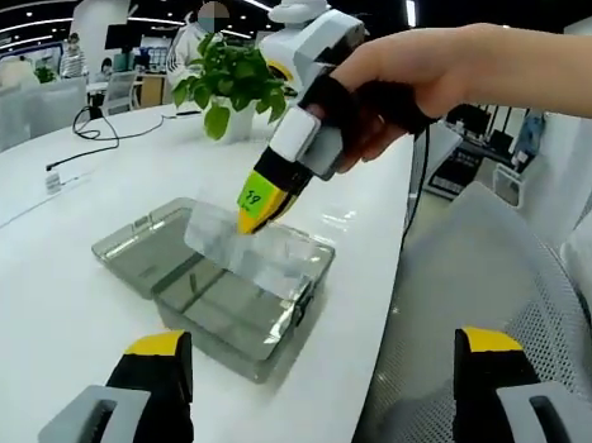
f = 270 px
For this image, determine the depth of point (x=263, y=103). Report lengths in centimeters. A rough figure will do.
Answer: Around 69 cm.
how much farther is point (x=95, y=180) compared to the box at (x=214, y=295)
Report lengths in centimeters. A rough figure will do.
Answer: by 16 cm
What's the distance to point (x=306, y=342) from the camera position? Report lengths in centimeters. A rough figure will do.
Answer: Approximately 24 cm.
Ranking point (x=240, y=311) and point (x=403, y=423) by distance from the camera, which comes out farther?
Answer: The more distant is point (x=240, y=311).
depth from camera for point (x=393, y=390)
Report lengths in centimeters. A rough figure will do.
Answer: Roughly 20 cm from the viewpoint.
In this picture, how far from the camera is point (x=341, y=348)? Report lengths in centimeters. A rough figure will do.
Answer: That's 23 cm.
